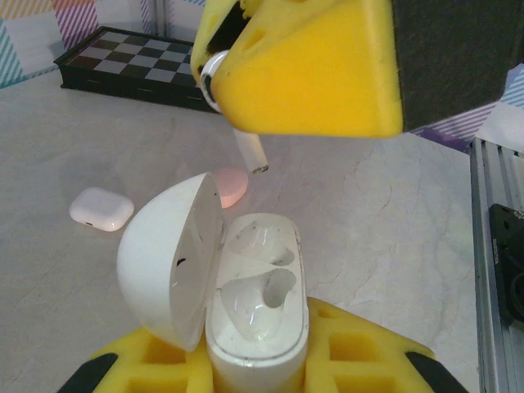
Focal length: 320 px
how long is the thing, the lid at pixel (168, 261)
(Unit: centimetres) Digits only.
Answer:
3.2
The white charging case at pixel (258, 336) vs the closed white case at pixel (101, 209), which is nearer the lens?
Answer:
white charging case
